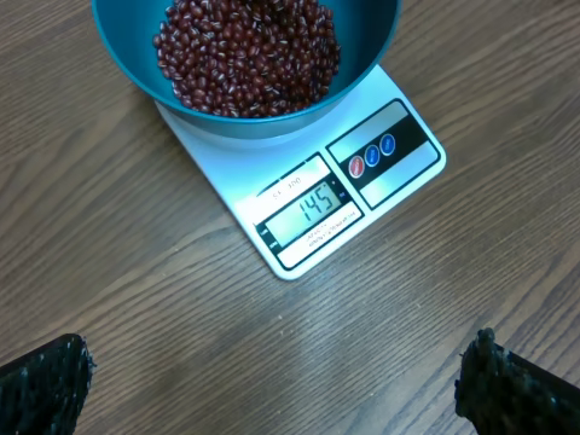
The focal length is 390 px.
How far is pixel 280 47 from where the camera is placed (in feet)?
0.83

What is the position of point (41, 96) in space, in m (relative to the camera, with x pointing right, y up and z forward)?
(-0.194, 0.095, 0.300)

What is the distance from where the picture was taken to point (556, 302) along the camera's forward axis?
0.931 feet

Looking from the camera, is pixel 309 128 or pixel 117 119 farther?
pixel 117 119

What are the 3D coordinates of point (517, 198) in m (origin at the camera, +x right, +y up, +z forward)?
(0.172, 0.014, 0.299)

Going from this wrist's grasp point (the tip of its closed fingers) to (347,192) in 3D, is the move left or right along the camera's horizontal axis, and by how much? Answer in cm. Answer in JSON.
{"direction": "right", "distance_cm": 4.3}

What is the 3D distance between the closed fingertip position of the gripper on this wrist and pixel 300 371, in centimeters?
18.5

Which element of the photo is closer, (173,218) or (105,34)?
(105,34)

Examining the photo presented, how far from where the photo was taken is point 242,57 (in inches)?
9.68

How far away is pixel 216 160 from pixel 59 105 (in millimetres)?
139

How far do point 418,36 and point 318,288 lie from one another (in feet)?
0.73

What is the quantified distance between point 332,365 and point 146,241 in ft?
0.52

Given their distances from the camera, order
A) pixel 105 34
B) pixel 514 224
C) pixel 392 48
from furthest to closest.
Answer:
pixel 392 48 > pixel 514 224 > pixel 105 34

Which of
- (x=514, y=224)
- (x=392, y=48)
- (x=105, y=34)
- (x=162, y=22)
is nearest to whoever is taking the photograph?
(x=105, y=34)

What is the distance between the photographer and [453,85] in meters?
0.32

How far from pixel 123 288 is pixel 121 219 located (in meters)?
0.05

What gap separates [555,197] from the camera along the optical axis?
300 mm

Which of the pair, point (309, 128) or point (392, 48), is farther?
point (392, 48)

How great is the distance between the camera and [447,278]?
0.28m

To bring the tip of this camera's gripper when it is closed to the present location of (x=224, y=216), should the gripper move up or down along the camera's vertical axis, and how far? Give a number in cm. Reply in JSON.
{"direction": "up", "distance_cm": 3.5}

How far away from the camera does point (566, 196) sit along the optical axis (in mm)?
301

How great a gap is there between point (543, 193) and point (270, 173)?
0.21m

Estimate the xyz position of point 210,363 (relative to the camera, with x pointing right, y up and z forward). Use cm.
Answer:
(-5.4, -9.9, 26.4)

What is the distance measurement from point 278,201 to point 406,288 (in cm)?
11.0

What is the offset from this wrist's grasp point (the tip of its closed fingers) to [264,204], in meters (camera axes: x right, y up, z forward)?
(-0.015, 0.043, 0.174)

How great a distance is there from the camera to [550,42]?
12.94 inches

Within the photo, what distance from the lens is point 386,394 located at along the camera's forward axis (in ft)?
0.87
